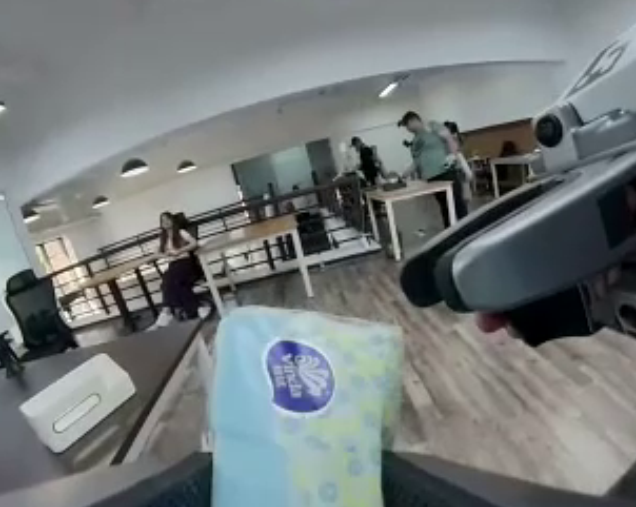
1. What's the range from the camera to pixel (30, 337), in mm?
Roughly 2173 mm.
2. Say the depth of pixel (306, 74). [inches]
Roughly 145.9 in.
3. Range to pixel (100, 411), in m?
Roughly 0.575 m.
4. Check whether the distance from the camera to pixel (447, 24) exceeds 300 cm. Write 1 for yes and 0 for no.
1
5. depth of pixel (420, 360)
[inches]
Roughly 70.0 in.
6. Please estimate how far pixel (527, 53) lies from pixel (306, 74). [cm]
Roughly 333.8 cm.
